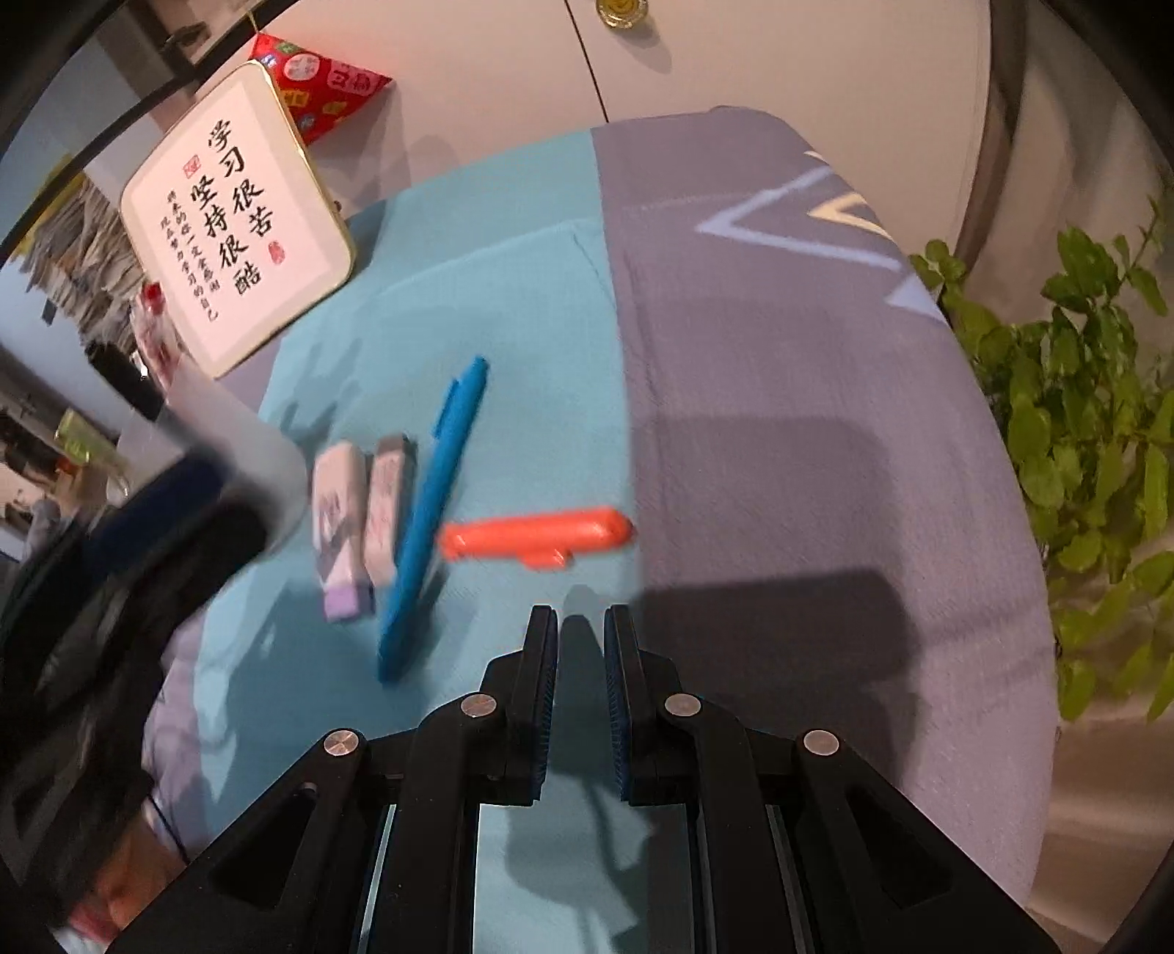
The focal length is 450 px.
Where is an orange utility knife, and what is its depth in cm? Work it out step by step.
Position in the image: (544, 541)
Endpoints: (533, 514), (540, 569)
Span in the image = √((540 - 533)² + (569 - 514)²) = 55 px
Physical span ≈ 1.9 cm
Distance = focal length × physical span / span in the image = 450 × 1.9 / 55 = 15.5 cm
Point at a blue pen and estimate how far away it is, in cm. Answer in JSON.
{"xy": [462, 402], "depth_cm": 18.5}
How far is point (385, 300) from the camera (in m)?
0.254
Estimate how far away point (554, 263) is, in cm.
21.8
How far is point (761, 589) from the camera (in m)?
0.130
